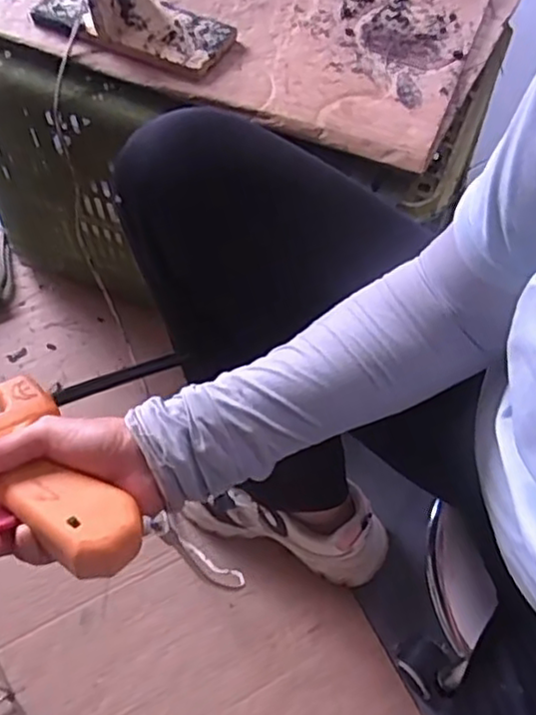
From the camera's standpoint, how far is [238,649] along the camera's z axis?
71.9 cm

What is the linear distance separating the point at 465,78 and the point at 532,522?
50.4 centimetres

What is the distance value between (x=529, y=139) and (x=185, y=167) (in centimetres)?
24.2

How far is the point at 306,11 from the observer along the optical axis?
28.29 inches

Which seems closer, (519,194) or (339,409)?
(519,194)

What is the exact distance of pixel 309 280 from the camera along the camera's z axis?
1.581 ft

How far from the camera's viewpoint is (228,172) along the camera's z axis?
45.6 cm

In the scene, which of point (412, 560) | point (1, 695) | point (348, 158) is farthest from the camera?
point (412, 560)

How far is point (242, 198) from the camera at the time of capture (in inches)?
17.85

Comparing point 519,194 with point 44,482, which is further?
point 44,482

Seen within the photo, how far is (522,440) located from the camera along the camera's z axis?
1.094ft

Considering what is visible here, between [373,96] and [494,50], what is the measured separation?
18.0 cm

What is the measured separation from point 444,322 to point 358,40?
0.429 m

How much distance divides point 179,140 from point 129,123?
0.252 meters

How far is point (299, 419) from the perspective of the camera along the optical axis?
409 millimetres

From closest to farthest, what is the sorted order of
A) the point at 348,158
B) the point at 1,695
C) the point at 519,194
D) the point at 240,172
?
the point at 519,194 < the point at 240,172 < the point at 348,158 < the point at 1,695

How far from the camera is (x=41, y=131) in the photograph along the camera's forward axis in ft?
2.593

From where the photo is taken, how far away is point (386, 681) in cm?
70.4

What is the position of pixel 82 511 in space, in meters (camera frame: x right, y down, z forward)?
(-0.101, 0.084, 0.378)

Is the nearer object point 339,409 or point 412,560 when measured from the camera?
point 339,409

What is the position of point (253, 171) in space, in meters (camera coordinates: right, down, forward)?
(-0.010, -0.130, 0.459)

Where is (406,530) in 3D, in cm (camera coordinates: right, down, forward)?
(16.8, 20.9, 80.3)

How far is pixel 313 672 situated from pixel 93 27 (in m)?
0.704
